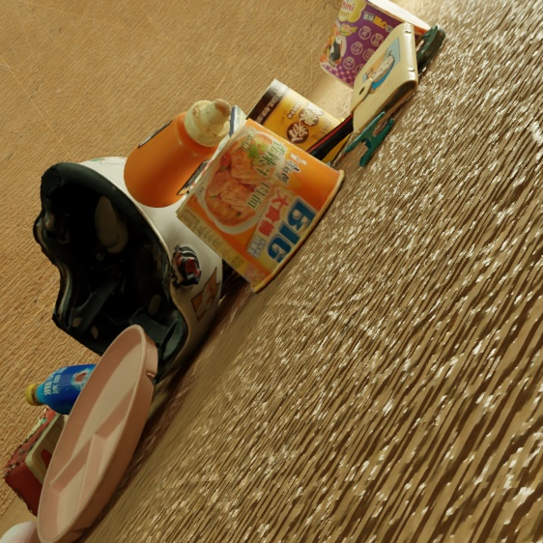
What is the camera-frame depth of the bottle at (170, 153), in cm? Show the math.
Opposite edges: (132, 197), (228, 103)
Physical span across the view ≈ 12.7 cm
Apparent span = √((228 - 132)² + (197 - 103)²) = 134 px
Focal length ≈ 890 px
Depth = focal length · physical span / apparent span = 890 · 12.7 / 134 = 84.4 cm
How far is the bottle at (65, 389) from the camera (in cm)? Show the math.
Opposite edges: (26, 401), (95, 365)
Physical span across the view ≈ 9.9 cm
Apparent span = √((95 - 26)² + (401 - 365)²) = 78 px
Depth = focal length · physical span / apparent span = 890 · 9.9 / 78 = 113.0 cm
